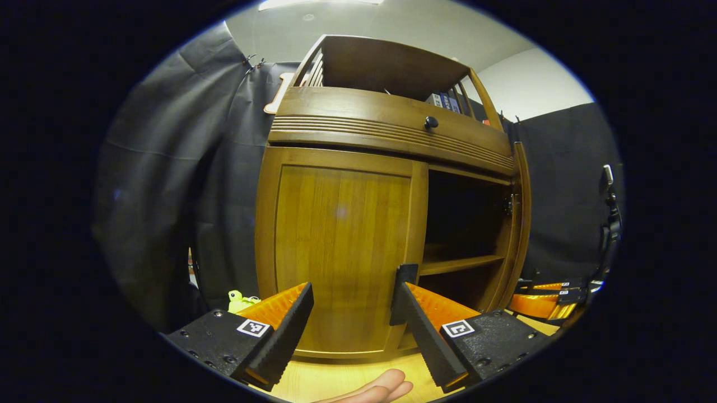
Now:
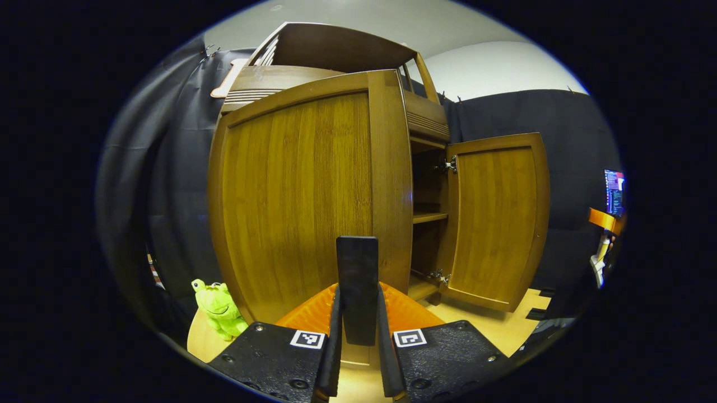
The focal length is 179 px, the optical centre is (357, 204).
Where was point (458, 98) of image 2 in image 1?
[516, 118]
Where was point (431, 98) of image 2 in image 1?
[492, 123]
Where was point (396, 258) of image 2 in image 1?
hidden
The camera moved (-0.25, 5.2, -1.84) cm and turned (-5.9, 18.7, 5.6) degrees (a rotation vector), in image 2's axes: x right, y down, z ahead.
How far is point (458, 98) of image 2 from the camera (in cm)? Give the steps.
Match in image 1: (516, 118)
Lens distortion: too large to triangulate
Depth by eye ≈ 102.6 cm
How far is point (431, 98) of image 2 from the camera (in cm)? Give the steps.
Match in image 1: (492, 123)
Lens distortion: too large to triangulate
Depth by eye ≈ 44.4 cm
